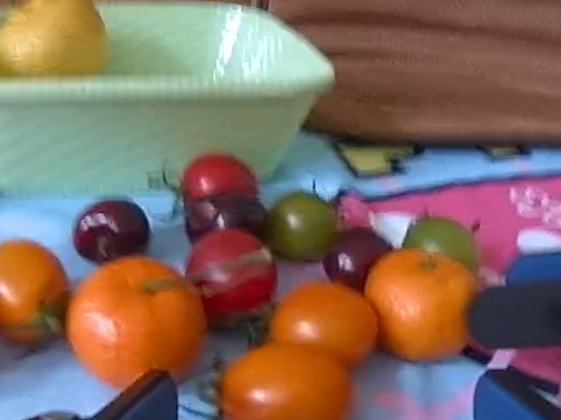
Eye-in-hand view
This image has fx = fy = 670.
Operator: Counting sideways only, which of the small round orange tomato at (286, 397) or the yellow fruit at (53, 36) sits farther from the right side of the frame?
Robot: the yellow fruit
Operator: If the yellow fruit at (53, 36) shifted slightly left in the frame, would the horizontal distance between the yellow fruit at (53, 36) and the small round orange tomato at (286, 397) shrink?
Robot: no
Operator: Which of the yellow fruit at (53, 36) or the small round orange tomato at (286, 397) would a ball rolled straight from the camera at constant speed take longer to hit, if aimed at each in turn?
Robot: the yellow fruit
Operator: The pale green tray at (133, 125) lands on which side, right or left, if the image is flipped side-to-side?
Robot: right
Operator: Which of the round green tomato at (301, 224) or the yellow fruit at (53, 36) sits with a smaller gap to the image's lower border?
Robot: the round green tomato
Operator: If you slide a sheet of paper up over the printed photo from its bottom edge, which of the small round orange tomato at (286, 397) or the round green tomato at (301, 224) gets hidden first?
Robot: the small round orange tomato
